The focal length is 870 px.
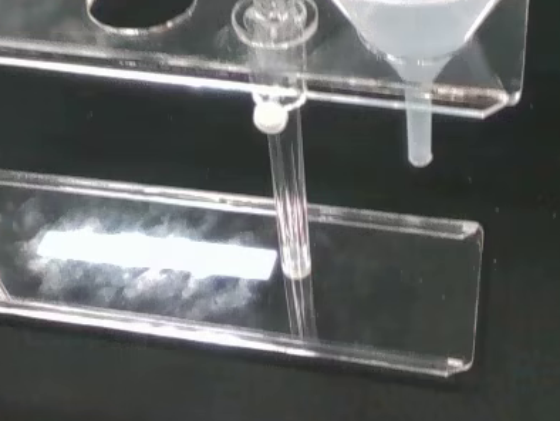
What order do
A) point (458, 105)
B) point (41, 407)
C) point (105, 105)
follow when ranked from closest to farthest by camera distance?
1. point (458, 105)
2. point (41, 407)
3. point (105, 105)

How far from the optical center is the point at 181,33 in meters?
0.344

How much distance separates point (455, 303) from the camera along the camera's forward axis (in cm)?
46.2

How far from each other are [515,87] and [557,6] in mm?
357

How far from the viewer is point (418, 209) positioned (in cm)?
51.2

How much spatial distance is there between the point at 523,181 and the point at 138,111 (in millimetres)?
256

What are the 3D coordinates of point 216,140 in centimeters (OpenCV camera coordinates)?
(-4.1, -4.6, 56.3)

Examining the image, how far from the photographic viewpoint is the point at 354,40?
1.102 feet

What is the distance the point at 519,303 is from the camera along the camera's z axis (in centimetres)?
46.3

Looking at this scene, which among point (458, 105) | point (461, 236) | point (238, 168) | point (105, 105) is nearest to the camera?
point (458, 105)

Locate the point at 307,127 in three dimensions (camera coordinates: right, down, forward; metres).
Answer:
(0.018, -0.055, 0.566)

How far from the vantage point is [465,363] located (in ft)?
1.437

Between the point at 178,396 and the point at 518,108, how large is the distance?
0.287 metres

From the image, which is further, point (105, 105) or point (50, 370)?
point (105, 105)

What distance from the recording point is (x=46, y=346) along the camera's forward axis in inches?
18.43

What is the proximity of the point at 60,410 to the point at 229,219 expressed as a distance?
14.3cm

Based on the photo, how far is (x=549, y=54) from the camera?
59.6 cm

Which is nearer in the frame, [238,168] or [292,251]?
[292,251]

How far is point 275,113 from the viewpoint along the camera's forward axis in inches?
13.99

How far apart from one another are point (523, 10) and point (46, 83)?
37.7cm

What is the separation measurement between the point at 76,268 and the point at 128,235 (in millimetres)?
35

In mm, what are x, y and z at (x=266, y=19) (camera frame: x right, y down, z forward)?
(-5, -76, 345)

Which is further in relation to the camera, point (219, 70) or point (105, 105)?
point (105, 105)
